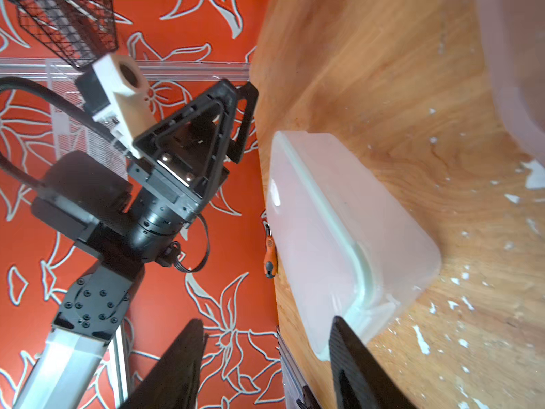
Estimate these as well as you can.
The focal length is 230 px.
What's the depth of point (233, 222) in this frame? Report lengths in metres. Tell me briefly.
From the lens, point (233, 222) is about 0.680 meters away.
What's the depth of point (262, 191) in this frame? Report lengths in metres. Tell me briefly.
From the lens, point (262, 191) is about 0.703 meters away.
What's the depth of point (376, 320) in this frame? Report lengths in metres. Tell me briefly.
From the lens, point (376, 320) is about 0.156 meters away.
What's the depth of point (291, 305) in this frame? Report lengths in metres. Tell me briefly.
From the lens, point (291, 305) is about 0.527 meters away.
What's the depth of point (459, 44) in this frame? Report lengths in metres. Tell me briefly.
From the lens, point (459, 44) is about 0.137 meters away.
What's the depth of point (208, 14) in this frame? Report lengths in metres. Tell me briefly.
From the lens, point (208, 14) is about 0.487 meters away.
Point (157, 143) — depth? Report lengths in metres. Tell me briefly.
The range from the camera to point (157, 143) is 0.183 meters.
